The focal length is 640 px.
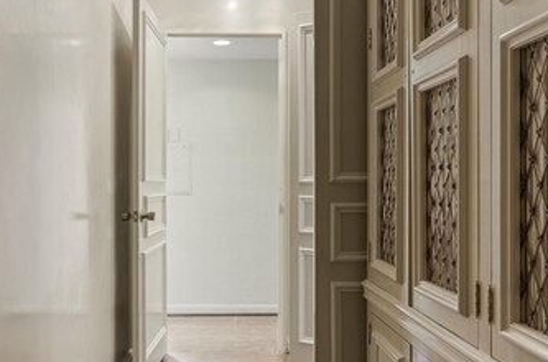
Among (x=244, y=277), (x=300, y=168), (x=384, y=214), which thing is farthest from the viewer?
(x=244, y=277)

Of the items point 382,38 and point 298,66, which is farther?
point 298,66

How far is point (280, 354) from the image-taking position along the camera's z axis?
4070 mm

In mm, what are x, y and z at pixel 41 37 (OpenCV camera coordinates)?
(-689, -426, 1855)

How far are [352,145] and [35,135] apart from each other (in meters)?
1.03

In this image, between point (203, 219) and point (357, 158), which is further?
point (203, 219)

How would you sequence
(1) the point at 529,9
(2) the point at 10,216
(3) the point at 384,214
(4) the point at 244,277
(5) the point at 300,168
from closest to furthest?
(1) the point at 529,9 < (2) the point at 10,216 < (3) the point at 384,214 < (5) the point at 300,168 < (4) the point at 244,277

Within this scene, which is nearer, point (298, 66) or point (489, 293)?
point (489, 293)

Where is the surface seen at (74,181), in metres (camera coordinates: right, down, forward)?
(-0.73, 0.00, 2.28)

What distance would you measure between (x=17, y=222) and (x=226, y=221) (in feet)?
12.8

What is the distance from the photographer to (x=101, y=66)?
2.85 metres

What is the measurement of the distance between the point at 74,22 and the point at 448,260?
1.59m

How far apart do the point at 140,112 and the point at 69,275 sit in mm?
1219

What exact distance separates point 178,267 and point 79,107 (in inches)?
128

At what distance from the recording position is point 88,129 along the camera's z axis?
8.34 ft

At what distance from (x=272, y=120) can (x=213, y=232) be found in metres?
1.09

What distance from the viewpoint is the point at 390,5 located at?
195 cm

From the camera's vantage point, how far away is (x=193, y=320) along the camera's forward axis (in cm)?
521

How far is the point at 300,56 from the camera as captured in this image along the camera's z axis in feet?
12.7

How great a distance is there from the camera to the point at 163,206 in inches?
152

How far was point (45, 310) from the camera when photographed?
6.09ft

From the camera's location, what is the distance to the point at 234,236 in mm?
5496

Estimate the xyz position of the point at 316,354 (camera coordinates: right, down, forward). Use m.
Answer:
(0.14, 0.59, 2.17)
